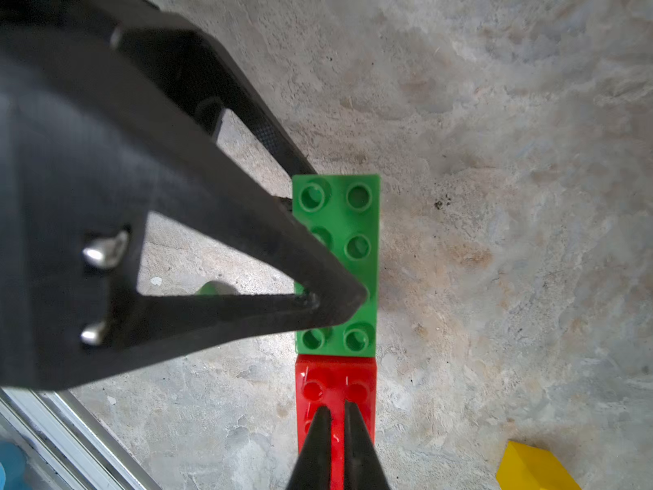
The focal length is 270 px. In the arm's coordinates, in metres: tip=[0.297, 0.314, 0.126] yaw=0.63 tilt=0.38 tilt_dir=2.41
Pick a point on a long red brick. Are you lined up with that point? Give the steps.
Long red brick: pixel (334, 377)
Spot straight below the gripper: (337, 398)
Offset right in the image ~ -0.001 m
Offset up in the image ~ 0.007 m
Image right, in the arm's axes = (cos(yaw), sin(yaw)) = (cos(0.63), sin(0.63)) = (0.808, 0.589)
Image up, in the arm's axes = (-sin(yaw), cos(yaw)) = (-0.589, 0.808)
Move = offset right * image right + offset up * image up = -0.001 * (0.808, 0.589) + 0.007 * (-0.589, 0.808) = (-0.005, 0.005) m
Target = tip + move = (0.297, 0.314) + (-0.005, 0.005) = (0.292, 0.319) m
Length of the move = sqrt((-0.005)**2 + 0.005**2) = 0.007 m
Lined up (within 0.02 m)? 0.007 < 0.02, so yes
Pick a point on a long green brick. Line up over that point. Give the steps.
Long green brick: pixel (360, 220)
Spot straight below the gripper: (337, 398)
Offset right in the image ~ 0.007 m
Offset up in the image ~ 0.063 m
Image right, in the arm's axes = (cos(yaw), sin(yaw)) = (cos(0.63), sin(0.63)) = (0.808, 0.589)
Image up, in the arm's axes = (-sin(yaw), cos(yaw)) = (-0.589, 0.808)
Move = offset right * image right + offset up * image up = 0.007 * (0.808, 0.589) + 0.063 * (-0.589, 0.808) = (-0.031, 0.055) m
Target = tip + move = (0.297, 0.314) + (-0.031, 0.055) = (0.266, 0.369) m
Length of the move = sqrt((-0.031)**2 + 0.055**2) = 0.063 m
Lined up before moving (within 0.02 m)? 0.063 >= 0.02, so no
